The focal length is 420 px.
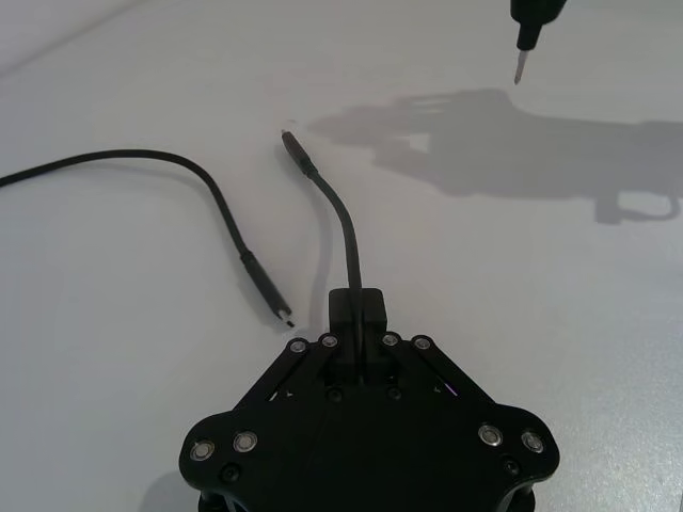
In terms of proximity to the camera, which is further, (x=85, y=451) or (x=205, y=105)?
(x=205, y=105)

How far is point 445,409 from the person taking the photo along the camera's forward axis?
0.345ft

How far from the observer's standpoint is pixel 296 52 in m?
0.371

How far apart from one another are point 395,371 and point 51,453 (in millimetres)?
129

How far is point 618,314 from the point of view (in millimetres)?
183

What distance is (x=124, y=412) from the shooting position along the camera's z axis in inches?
6.35

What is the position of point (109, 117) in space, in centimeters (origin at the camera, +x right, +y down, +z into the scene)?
(-15.9, -9.7, 28.7)

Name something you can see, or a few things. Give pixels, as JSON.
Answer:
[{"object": "cable", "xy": [342, 218]}]

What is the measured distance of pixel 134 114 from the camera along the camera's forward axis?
11.41 inches

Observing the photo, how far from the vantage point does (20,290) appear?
0.197 metres

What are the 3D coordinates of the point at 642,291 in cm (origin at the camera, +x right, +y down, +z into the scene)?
(13.8, 1.5, 18.9)

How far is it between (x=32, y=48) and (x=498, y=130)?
1.299ft

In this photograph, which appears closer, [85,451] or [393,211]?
[85,451]

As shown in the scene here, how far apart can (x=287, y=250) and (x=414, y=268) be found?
2.54 inches

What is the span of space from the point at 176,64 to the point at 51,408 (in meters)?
0.283

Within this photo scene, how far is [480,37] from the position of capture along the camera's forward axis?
36.7cm

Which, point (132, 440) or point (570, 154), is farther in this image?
point (570, 154)

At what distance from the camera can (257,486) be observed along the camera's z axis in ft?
0.288
